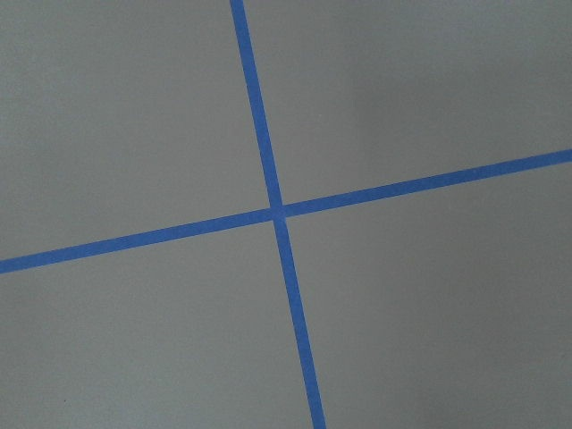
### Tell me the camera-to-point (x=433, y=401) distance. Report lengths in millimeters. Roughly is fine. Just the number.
345

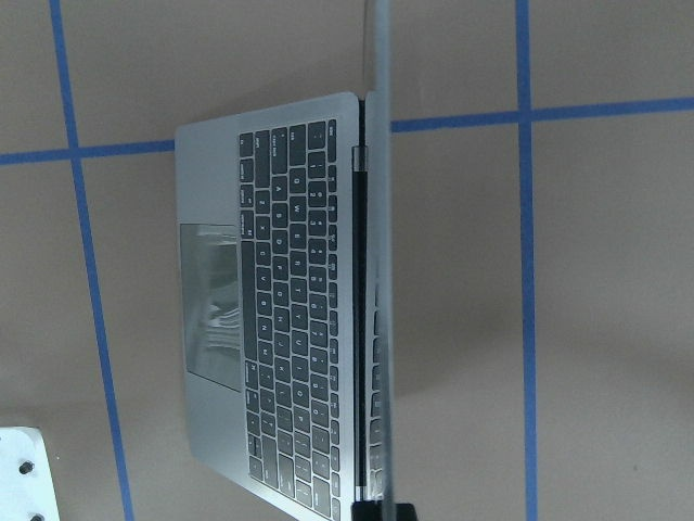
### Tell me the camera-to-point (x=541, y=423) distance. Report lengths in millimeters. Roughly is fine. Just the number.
437

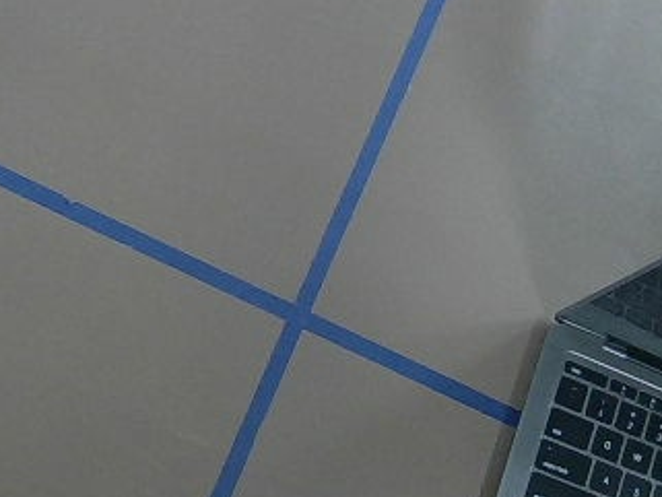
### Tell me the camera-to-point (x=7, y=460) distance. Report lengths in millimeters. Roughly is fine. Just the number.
463

